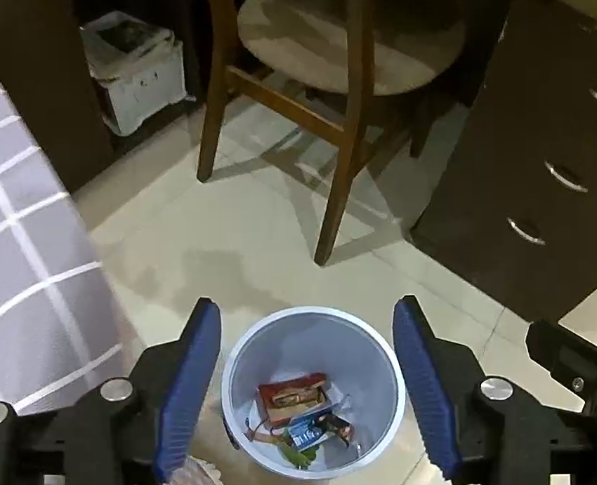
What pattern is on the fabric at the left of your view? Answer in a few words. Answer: White crossing lines, like a check
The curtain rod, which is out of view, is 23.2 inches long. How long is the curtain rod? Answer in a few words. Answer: 23.2 inches
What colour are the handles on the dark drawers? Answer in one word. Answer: Silver
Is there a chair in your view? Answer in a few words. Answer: Yes, there is.
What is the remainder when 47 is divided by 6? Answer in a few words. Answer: The remainder is 5
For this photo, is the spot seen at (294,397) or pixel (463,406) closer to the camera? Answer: Pixel (463,406).
